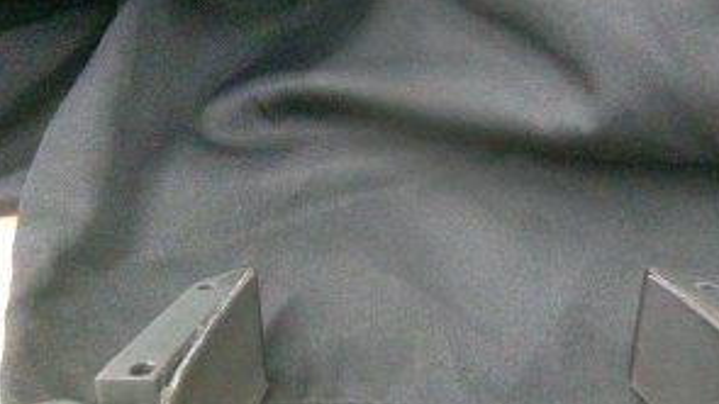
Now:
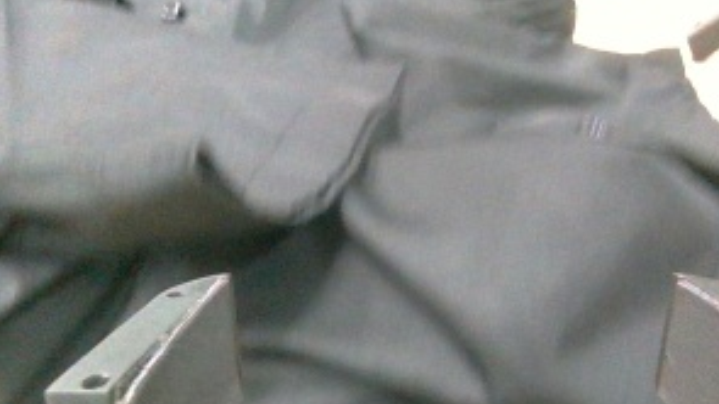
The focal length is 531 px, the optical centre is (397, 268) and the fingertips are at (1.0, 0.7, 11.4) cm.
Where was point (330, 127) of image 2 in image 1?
out of view
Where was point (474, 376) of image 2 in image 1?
[571, 93]
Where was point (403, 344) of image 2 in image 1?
[469, 70]
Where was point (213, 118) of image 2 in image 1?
out of view
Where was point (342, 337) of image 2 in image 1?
[387, 72]
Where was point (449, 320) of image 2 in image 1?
[535, 29]
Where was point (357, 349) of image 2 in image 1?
[406, 82]
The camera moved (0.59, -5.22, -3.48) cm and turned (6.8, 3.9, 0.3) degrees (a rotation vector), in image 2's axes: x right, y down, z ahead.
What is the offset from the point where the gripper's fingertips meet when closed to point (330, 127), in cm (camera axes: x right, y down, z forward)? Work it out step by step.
In image 1: out of view, so can't triangulate
Depth ≈ 19.5 cm
Right of the camera = (x - centre x) · depth / focal length = (330 - 397) · 19.5 / 531 = -2.5 cm
Down from the camera = (y - centre y) · depth / focal length = (127 - 268) · 19.5 / 531 = -5.2 cm
Offset = (right, down, depth) - fingertips = (-2.5, -5.2, 19.5) - (1.0, 0.7, 11.4) = (-3.5, -5.9, 8.1) cm
Between the fingers? no
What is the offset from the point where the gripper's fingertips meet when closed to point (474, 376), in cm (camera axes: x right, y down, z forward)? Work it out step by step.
In image 1: (571, 93)
Lens distortion: small
With the camera's turn undone = (571, 93) rotated by (-6.8, -3.9, -0.3) degrees = (526, 162)
Shift in y = 162 - 376 = -214 px
Pixels from centre = 162 - 268 = -106 px
Depth = (focal length · move down - pixels from centre · move ahead) / shift = (531 · (-5.22) - (-106) · (-3.48)) / (-214) = (-2771.82 - 368.88) / (-214) = -3140.7 / (-214) = 14.7 cm
Right of the camera = (x - centre x) · depth / focal length = (474 - 397) · 14.7 / 531 = 2.1 cm
Down from the camera = (y - centre y) · depth / focal length = (376 - 268) · 14.7 / 531 = 3.0 cm
Offset = (right, down, depth) - fingertips = (2.1, 3.0, 14.7) - (1.0, 0.7, 11.4) = (1.1, 2.3, 3.3) cm
Between the fingers? no
